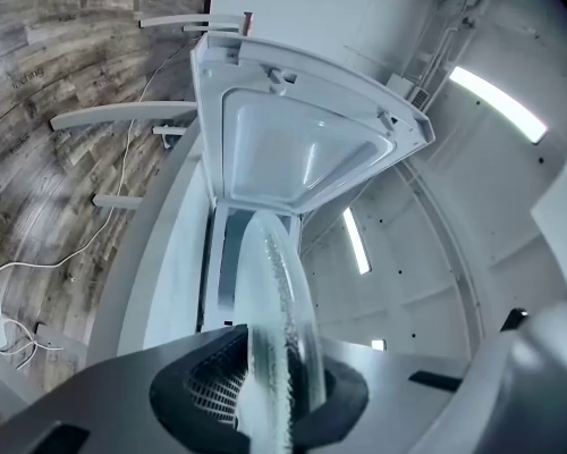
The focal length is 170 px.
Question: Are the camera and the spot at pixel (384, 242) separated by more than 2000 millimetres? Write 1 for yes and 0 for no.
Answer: 1

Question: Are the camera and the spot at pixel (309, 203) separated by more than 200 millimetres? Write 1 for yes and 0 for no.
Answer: 1

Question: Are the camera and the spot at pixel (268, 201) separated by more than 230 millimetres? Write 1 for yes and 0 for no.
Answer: 1

